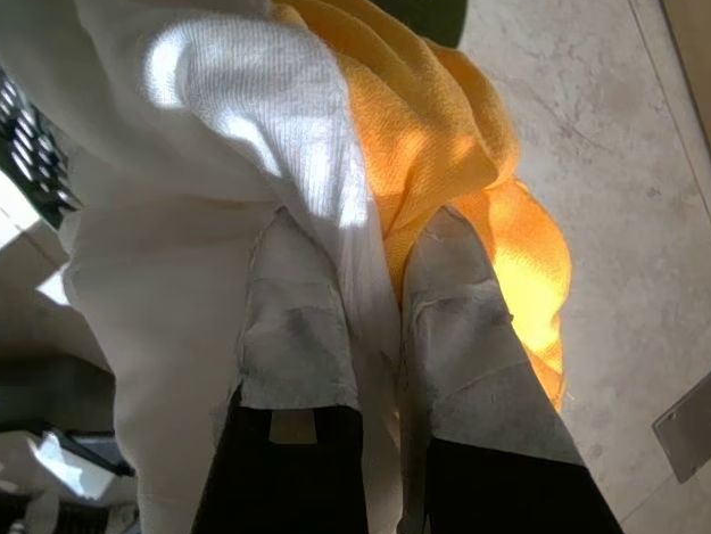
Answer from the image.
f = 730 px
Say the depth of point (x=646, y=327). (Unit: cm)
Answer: 104.7cm
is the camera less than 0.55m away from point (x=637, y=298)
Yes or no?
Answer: No
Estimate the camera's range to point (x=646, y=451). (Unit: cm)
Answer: 114.2cm
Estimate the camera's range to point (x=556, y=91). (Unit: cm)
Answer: 84.4cm
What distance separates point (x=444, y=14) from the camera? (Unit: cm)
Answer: 44.8cm
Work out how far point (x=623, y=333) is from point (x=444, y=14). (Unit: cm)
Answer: 70.5cm
